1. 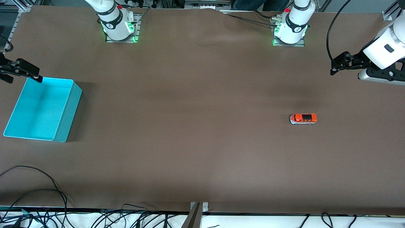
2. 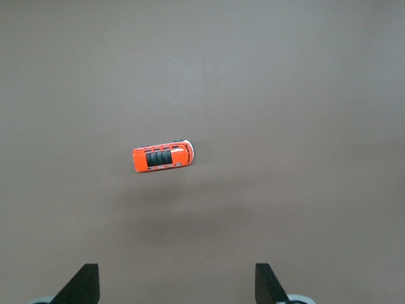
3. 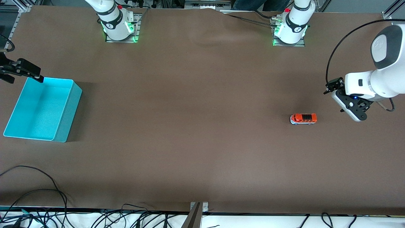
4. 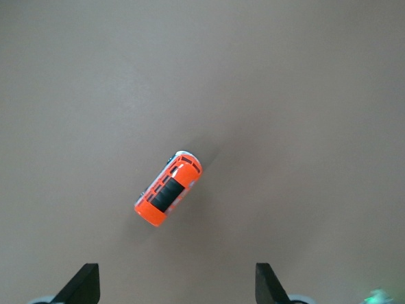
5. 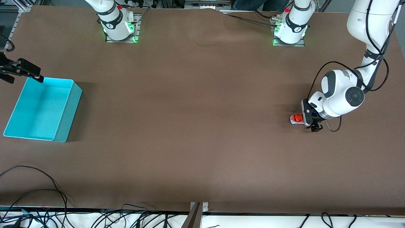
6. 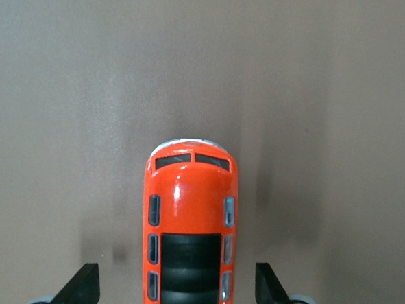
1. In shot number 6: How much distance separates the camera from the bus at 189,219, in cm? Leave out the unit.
12.0
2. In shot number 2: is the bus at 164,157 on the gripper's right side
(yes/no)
no
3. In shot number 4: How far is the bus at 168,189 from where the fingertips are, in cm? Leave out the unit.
23.4
